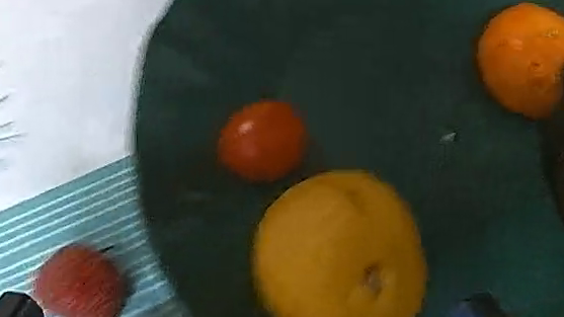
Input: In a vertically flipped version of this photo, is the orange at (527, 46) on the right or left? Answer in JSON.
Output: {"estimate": "right"}
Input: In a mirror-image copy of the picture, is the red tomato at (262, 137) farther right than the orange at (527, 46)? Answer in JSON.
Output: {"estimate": "yes"}
